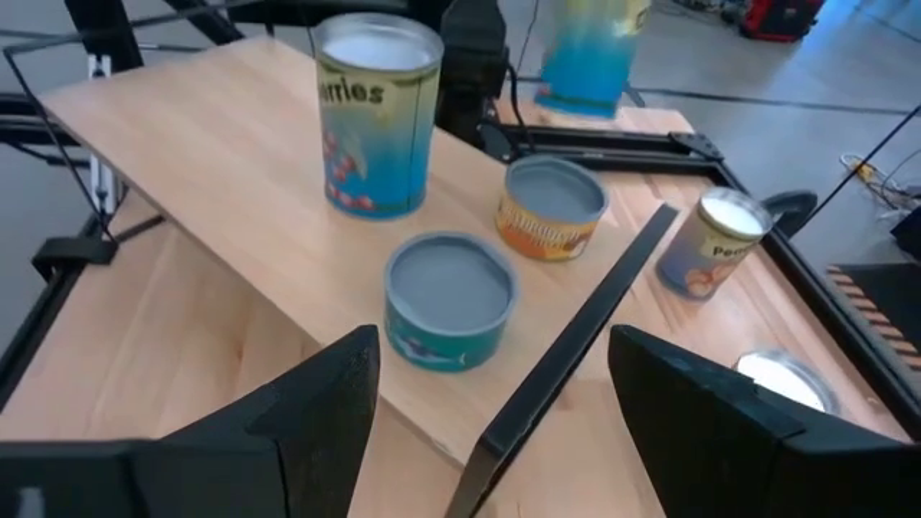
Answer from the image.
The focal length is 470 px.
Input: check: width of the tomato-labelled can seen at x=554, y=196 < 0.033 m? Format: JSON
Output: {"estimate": false}
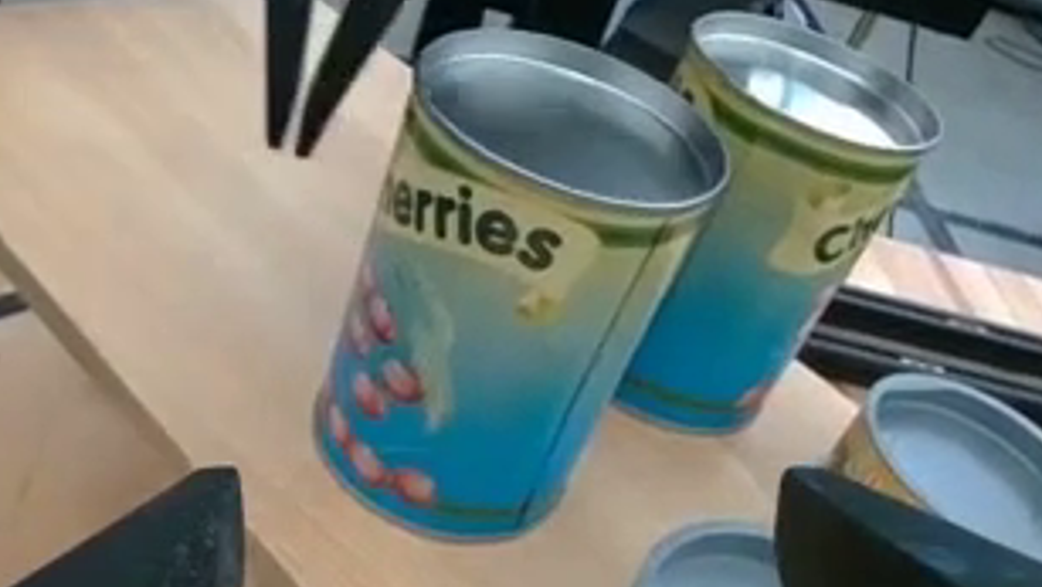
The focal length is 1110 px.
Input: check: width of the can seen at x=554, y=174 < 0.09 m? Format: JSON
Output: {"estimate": true}
